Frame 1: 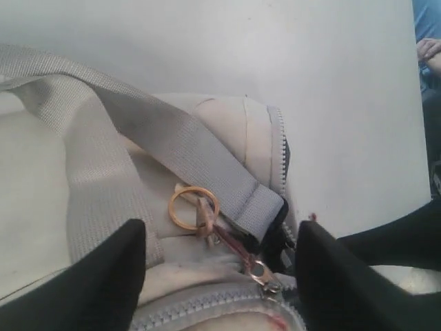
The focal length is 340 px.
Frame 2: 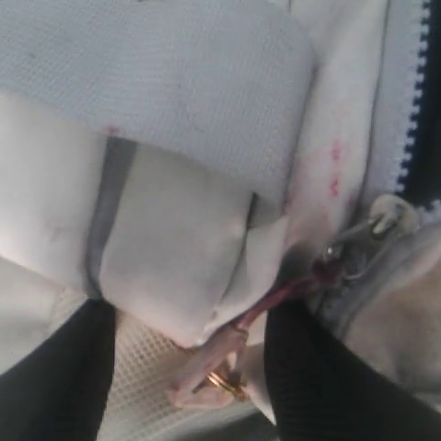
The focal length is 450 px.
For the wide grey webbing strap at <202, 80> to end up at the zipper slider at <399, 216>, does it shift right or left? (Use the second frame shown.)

right

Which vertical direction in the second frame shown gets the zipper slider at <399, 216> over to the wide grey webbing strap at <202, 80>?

up

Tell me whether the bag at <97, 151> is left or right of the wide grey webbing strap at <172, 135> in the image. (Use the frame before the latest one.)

left

